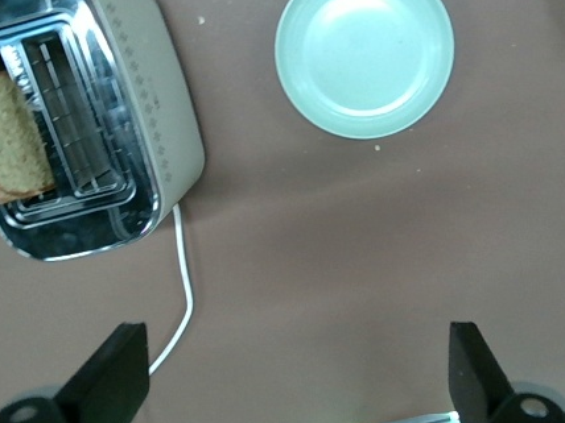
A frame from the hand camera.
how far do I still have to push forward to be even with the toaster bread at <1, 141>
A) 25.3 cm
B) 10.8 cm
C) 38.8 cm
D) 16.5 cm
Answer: A
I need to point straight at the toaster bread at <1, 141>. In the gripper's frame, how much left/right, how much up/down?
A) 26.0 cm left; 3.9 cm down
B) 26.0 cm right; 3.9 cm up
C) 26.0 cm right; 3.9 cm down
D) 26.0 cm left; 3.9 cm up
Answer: D
